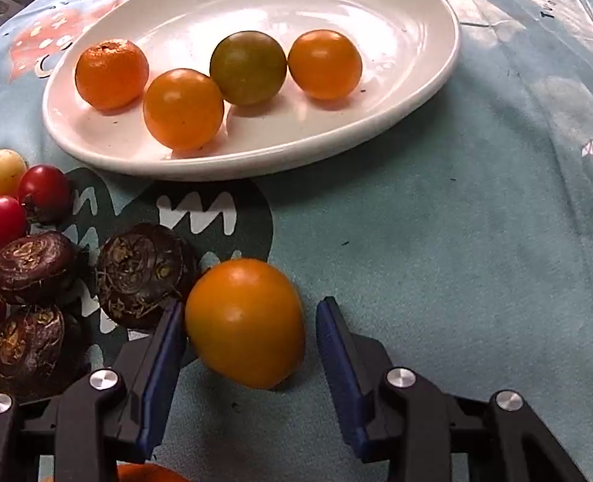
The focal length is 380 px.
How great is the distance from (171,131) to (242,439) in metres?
0.125

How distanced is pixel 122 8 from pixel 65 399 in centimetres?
29.4

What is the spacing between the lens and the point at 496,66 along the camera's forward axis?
184 mm

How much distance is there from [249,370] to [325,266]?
51mm

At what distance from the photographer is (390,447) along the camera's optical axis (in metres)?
0.070

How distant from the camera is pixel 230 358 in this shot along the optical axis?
0.340ft

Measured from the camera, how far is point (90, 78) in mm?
173

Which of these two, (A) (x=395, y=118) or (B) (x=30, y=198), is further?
(B) (x=30, y=198)

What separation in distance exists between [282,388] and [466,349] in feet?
0.211

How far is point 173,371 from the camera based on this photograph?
9.5cm

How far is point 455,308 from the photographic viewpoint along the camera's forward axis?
125 mm

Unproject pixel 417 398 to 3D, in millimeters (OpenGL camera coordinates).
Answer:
(27, -35, -74)

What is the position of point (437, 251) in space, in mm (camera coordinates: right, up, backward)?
(55, -5, -137)

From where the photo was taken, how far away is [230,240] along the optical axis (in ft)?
0.488

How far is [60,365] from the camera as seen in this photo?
0.112 metres

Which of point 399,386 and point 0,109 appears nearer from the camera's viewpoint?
point 399,386

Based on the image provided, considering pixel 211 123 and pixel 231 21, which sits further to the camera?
pixel 231 21

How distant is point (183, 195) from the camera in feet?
0.538

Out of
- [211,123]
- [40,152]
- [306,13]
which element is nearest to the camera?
[211,123]

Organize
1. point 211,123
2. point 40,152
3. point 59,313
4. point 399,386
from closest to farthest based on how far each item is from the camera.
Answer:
1. point 399,386
2. point 59,313
3. point 211,123
4. point 40,152

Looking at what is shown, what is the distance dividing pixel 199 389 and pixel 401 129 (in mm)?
145

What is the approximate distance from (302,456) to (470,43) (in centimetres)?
24.7

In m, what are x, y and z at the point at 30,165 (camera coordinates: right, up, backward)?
(-0.169, 0.046, -0.191)
